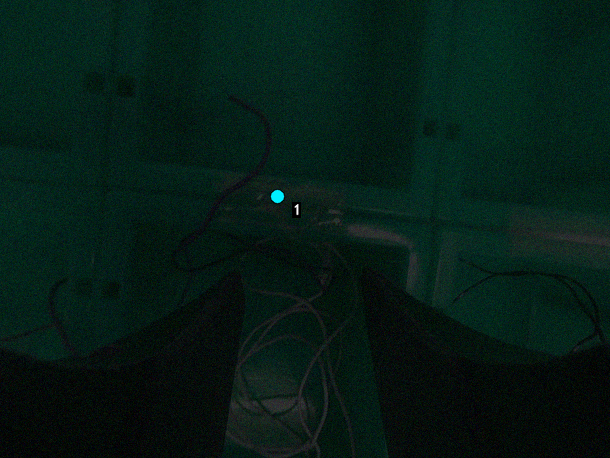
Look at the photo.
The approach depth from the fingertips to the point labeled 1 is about 1.5 cm.
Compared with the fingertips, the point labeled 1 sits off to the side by 0.9 cm left.
